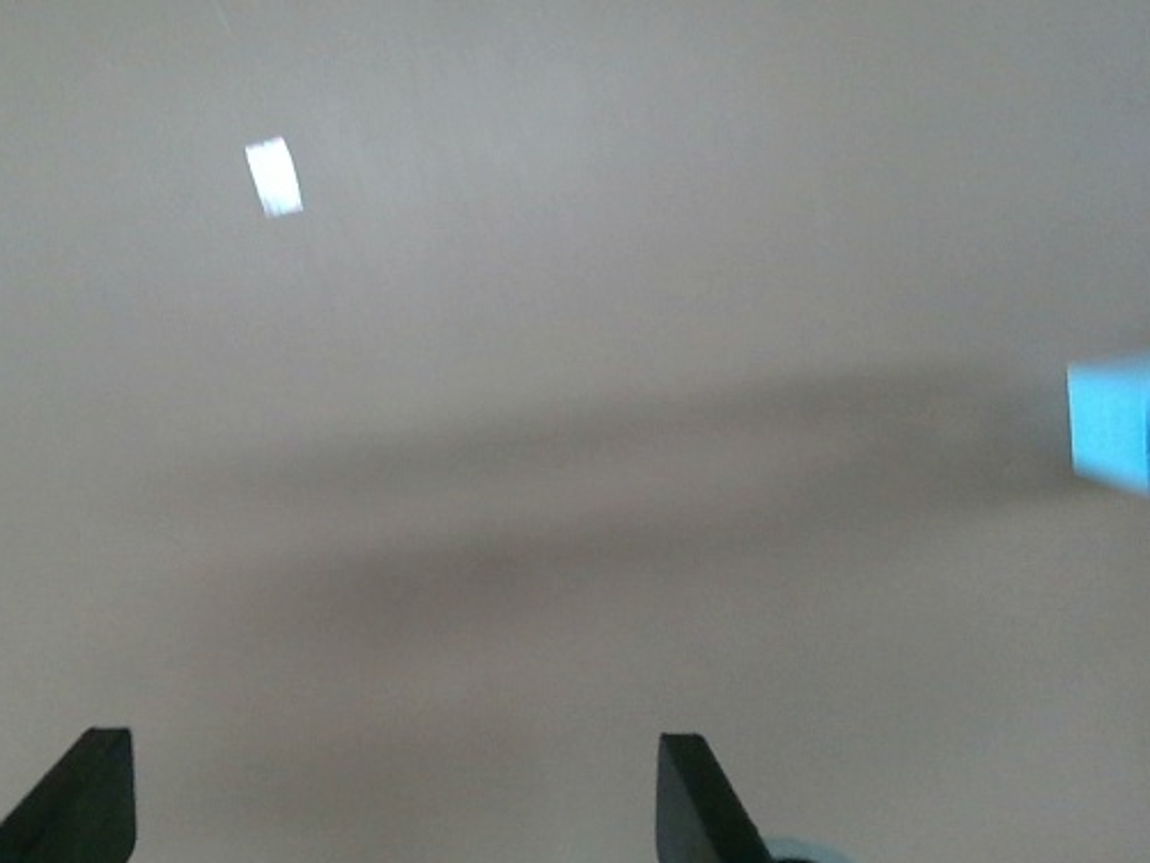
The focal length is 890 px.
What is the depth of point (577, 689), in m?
0.59
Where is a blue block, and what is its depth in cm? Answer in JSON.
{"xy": [1128, 398], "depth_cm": 52.2}
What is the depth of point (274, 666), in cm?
58.6
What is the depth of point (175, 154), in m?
0.53
